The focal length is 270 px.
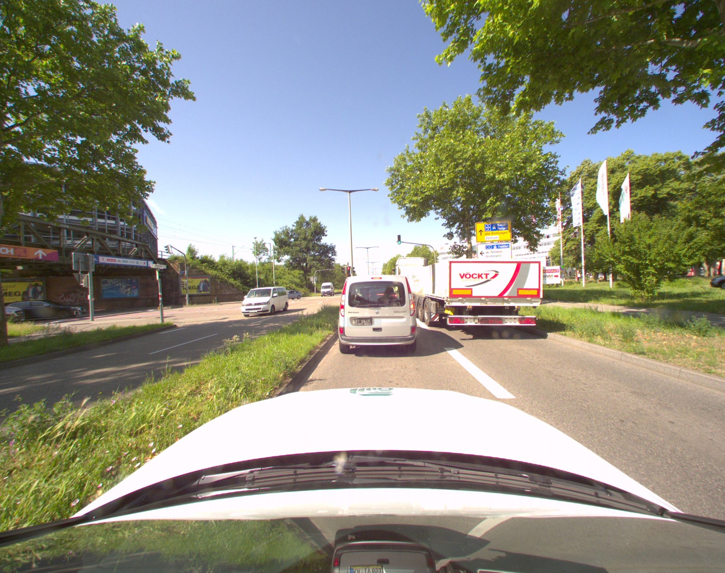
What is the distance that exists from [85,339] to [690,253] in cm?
2686

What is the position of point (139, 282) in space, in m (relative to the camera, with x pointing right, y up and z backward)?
(-30.49, 0.28, -36.20)

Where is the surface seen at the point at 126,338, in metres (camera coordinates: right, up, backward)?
(-9.30, -2.02, -10.45)

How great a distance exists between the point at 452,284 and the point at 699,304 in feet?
43.3

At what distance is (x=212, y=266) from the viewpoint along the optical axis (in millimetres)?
44133

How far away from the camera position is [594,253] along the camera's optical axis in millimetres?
16369

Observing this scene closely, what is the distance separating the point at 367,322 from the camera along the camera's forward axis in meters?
5.83

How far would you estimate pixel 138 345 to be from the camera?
9041 millimetres

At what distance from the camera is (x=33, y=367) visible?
6749 millimetres

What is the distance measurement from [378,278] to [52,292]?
4546 cm

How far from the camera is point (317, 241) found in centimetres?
7528

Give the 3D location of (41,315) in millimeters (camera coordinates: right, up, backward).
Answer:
(-26136, -2418, -21770)

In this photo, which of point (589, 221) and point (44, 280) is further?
point (589, 221)

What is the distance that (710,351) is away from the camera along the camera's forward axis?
16.2ft

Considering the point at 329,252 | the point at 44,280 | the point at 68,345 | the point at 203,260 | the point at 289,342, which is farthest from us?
the point at 329,252

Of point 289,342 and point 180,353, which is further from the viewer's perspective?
point 180,353

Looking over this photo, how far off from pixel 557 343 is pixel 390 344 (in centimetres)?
424

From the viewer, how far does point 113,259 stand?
31.0 m

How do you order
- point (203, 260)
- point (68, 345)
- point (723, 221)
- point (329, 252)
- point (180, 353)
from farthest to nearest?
point (329, 252), point (203, 260), point (723, 221), point (68, 345), point (180, 353)

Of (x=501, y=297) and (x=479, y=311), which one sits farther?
(x=479, y=311)

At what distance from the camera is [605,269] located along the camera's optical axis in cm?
1652

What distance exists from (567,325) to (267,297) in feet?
52.9

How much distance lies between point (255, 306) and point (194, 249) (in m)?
33.4
